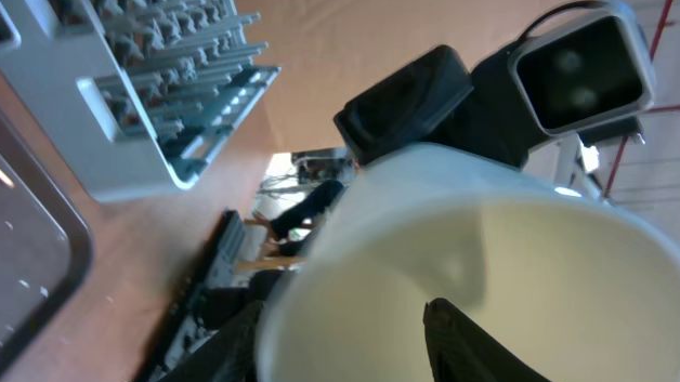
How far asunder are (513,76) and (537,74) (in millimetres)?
11

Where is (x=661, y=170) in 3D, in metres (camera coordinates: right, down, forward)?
(2.926, -0.187, 3.130)

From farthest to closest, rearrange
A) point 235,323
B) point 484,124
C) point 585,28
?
point 484,124 > point 585,28 > point 235,323

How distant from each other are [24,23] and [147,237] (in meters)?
0.257

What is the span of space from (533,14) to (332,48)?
43.0cm

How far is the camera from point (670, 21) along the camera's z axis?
2549mm

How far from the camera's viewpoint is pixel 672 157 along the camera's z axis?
10.014 ft

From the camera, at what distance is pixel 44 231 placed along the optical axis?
321mm

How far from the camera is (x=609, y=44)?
14.2 cm

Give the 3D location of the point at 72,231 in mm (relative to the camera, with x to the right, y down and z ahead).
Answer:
(-262, 39, 344)

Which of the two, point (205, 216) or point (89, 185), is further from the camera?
point (205, 216)

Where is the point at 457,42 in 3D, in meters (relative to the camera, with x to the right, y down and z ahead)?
(0.261, -0.329, 0.775)

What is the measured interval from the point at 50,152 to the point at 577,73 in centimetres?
42.1

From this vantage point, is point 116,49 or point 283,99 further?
point 283,99

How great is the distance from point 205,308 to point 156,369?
0.095 meters

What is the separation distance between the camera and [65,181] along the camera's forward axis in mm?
346

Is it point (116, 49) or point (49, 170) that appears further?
point (116, 49)

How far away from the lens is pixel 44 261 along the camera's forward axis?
319 mm

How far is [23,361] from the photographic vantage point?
0.963ft

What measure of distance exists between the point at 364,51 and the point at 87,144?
614mm

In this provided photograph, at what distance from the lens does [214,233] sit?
24.21 inches

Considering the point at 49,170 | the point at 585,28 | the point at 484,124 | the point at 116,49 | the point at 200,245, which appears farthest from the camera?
the point at 200,245

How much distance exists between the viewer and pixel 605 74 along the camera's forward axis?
0.147m
